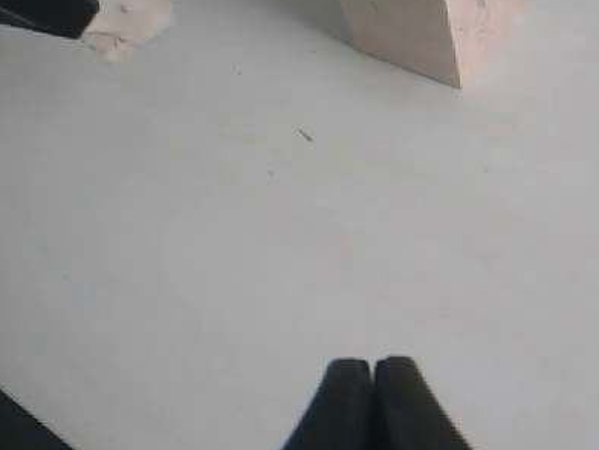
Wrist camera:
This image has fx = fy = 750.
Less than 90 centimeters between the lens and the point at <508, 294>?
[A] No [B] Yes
[B] Yes
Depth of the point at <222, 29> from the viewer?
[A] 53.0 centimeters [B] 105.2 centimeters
[A] 53.0 centimeters
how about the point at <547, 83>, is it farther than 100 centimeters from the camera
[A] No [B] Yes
[A] No
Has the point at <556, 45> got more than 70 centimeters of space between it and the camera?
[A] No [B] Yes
[A] No
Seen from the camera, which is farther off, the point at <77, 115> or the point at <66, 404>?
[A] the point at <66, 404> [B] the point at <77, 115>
[B] the point at <77, 115>
